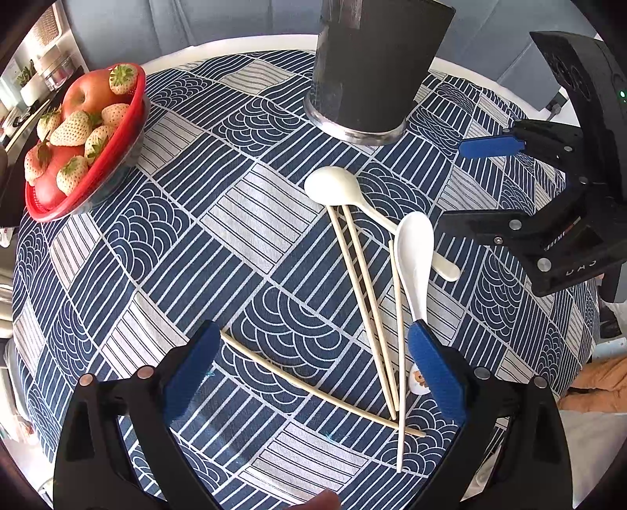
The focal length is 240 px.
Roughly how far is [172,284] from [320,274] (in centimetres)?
11.2

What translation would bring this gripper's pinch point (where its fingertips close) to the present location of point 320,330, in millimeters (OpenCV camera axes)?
(6, 17, 31)

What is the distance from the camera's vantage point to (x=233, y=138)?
0.206m

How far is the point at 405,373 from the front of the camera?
0.151 meters

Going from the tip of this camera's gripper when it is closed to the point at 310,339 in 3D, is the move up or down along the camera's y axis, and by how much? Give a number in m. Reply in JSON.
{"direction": "down", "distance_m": 0.023}

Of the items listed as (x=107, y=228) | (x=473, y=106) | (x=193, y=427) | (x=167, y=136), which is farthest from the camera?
(x=473, y=106)

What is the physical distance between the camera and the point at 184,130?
0.204 m

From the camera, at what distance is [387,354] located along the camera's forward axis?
15.7 centimetres

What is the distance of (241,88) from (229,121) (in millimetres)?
66

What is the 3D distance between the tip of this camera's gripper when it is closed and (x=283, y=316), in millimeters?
38

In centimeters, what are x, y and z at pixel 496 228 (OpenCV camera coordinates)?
(9.5, -1.4, 9.7)

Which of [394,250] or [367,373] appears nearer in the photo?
[367,373]

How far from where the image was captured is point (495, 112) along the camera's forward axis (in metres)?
0.300

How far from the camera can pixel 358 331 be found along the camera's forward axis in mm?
164

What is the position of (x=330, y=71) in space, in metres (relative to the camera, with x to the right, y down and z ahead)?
(0.016, -0.156, 0.161)

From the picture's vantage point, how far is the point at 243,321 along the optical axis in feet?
0.519

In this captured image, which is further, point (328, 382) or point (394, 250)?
point (394, 250)

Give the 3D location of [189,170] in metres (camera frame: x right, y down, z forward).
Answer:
(-0.112, -0.077, 0.190)

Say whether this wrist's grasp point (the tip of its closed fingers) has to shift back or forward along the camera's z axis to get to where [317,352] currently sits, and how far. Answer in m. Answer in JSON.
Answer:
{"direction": "forward", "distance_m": 0.026}

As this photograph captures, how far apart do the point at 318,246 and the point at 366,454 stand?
16.8 cm

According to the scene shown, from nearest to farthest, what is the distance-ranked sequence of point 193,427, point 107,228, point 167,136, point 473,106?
point 193,427 < point 107,228 < point 167,136 < point 473,106

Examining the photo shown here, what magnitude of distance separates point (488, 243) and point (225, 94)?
29.9cm

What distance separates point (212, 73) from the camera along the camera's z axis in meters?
0.240

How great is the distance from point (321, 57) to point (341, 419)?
0.953ft

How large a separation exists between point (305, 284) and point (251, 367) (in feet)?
0.231

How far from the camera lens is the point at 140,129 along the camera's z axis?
0.488 feet
